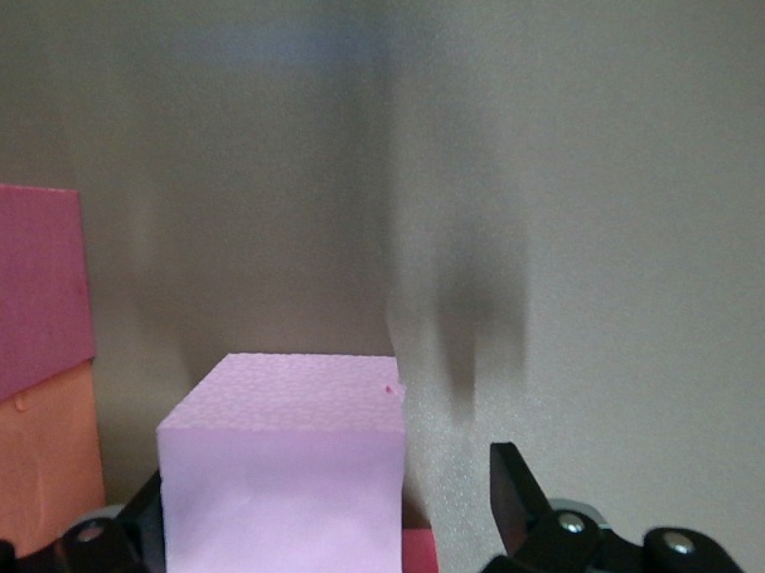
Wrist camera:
the pink block seen at (x=282, y=472) separation from fingertips: 1.9 in.
